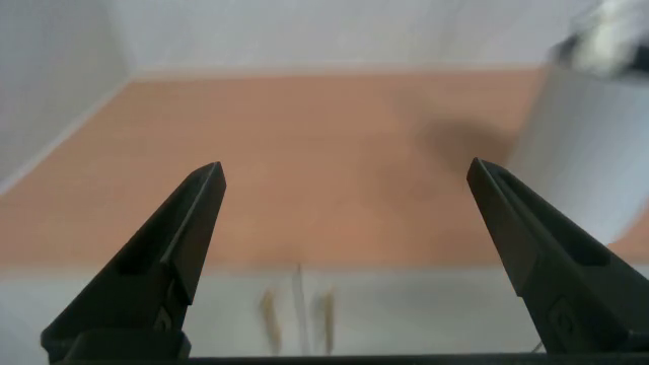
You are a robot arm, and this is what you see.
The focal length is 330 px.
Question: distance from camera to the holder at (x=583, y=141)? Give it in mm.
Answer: 325 millimetres

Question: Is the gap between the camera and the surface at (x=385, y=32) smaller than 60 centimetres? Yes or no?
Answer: no

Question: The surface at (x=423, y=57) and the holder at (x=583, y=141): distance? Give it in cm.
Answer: 55.4 centimetres

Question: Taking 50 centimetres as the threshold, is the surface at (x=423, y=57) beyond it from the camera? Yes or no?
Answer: yes

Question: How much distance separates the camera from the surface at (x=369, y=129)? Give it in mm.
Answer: 584 millimetres

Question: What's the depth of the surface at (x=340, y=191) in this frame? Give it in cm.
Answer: 46.4 centimetres

